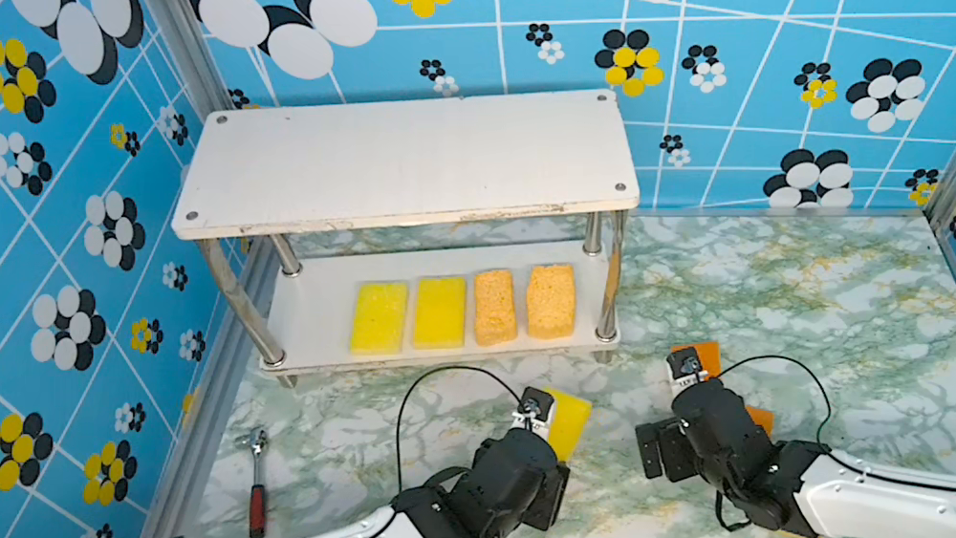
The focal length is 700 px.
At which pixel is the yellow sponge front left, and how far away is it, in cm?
(439, 301), 101.7 cm
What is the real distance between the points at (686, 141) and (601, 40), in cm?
24.0
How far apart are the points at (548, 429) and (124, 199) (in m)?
0.608
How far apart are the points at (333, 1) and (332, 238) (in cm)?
39.5
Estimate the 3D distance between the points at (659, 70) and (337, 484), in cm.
75.0
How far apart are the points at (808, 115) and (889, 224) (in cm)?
25.6
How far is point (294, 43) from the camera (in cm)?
101.7
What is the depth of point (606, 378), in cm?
103.3
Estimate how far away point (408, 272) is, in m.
1.061
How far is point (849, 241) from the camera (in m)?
1.190
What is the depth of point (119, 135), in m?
0.870
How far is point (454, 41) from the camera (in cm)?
102.3
